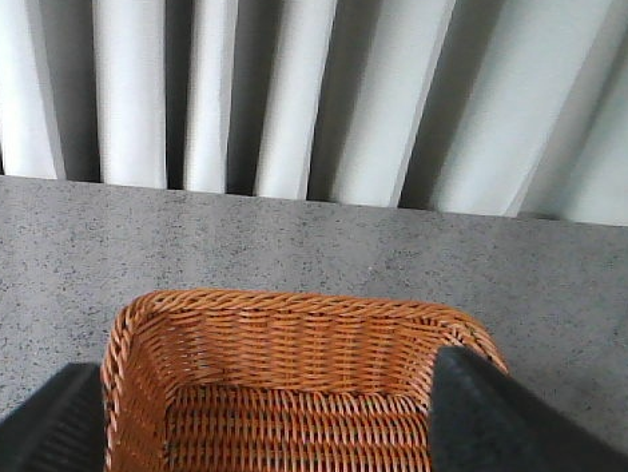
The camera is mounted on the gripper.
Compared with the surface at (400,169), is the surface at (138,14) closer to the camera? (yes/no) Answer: Yes
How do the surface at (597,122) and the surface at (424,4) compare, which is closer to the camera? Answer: The surface at (424,4)
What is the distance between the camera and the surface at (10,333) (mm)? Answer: Approximately 461 mm
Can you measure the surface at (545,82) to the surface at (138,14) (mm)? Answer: Approximately 348 mm
